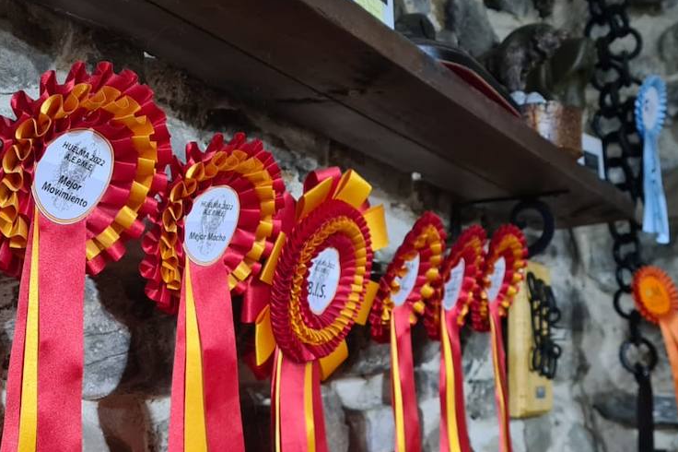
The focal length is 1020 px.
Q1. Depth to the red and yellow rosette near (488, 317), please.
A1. Roughly 4.2 feet.

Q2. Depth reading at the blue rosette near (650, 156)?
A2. Its depth is about 5.3 feet.

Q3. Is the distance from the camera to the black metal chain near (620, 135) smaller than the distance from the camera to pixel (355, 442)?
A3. No.

